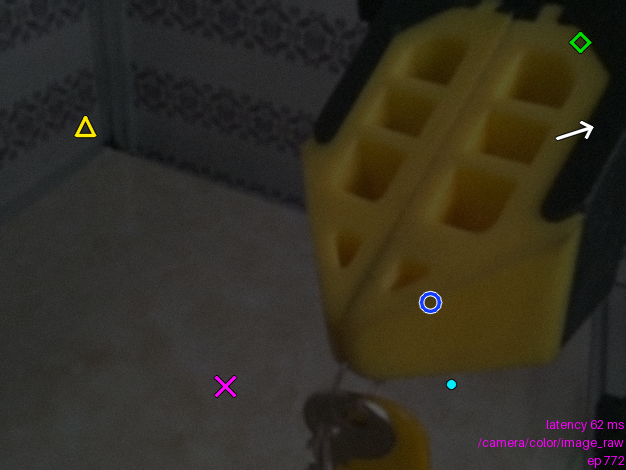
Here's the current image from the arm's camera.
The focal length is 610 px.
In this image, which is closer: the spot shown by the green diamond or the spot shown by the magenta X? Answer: the spot shown by the green diamond
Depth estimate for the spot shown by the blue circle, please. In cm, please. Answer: 9.1 cm
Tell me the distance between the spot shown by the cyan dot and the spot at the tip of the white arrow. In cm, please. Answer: 57.4 cm
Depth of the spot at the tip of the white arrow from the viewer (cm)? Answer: 9.1 cm
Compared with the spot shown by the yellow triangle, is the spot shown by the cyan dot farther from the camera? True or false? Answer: false
